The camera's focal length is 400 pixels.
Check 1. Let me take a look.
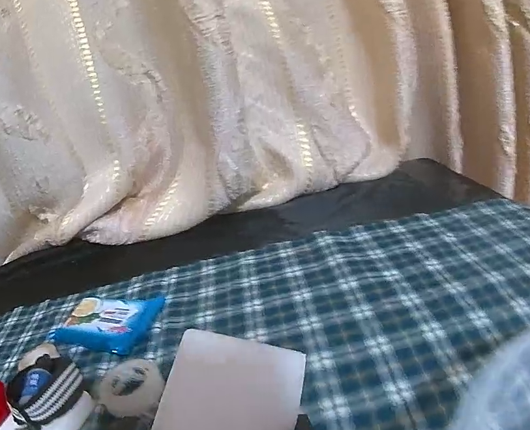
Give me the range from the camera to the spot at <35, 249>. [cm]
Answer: 50.3 centimeters
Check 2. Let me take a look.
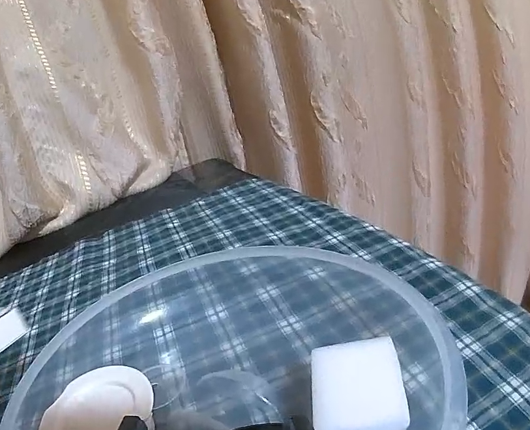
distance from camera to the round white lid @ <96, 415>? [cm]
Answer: 16.5 centimeters
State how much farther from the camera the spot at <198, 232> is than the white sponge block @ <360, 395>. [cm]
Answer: 25.2 centimeters
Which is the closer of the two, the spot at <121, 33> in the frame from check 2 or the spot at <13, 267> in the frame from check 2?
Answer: the spot at <13, 267> in the frame from check 2
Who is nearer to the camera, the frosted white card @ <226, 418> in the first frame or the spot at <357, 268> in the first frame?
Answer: the frosted white card @ <226, 418> in the first frame
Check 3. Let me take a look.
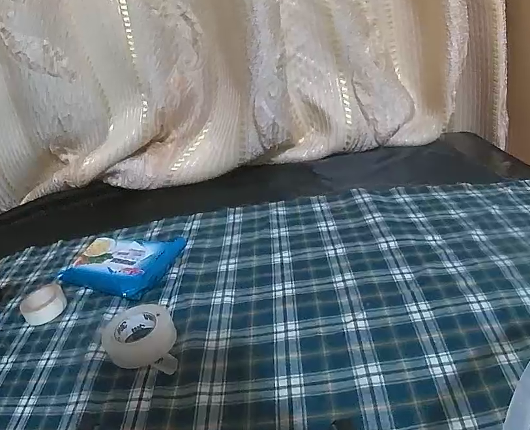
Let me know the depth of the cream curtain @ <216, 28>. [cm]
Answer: 43.6 centimeters
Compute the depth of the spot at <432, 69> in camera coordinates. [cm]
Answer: 46.1 centimeters
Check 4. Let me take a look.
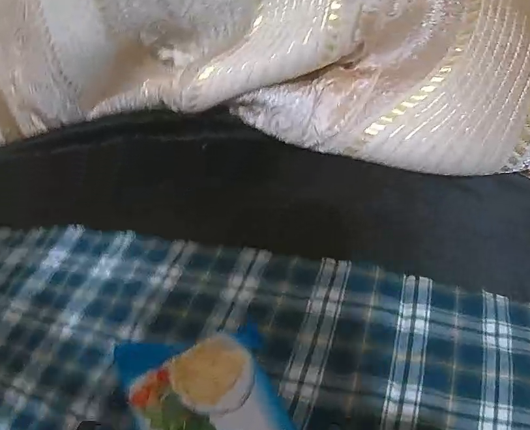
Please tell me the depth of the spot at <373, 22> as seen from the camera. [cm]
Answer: 22.0 centimeters
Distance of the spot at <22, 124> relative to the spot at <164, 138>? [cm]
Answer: 19.3 centimeters
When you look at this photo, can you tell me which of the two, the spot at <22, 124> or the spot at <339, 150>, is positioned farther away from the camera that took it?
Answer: the spot at <22, 124>
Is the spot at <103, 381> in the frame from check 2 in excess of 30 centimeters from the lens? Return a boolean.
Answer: false
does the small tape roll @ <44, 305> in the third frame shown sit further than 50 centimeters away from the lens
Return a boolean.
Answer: false
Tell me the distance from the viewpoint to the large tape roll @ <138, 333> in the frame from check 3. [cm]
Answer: 21.5 centimeters
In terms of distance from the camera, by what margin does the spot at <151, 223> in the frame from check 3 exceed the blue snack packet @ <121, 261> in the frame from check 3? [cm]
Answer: 10.6 centimeters
